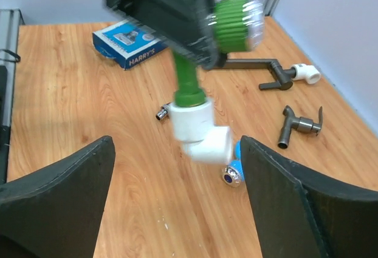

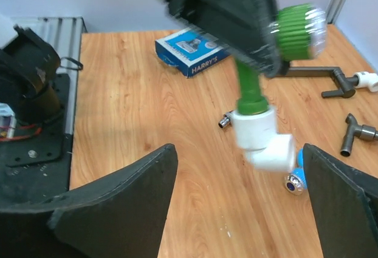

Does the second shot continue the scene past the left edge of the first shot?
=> yes
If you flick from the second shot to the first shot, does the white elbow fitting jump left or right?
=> left
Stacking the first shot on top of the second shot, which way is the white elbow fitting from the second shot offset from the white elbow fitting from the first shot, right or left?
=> right
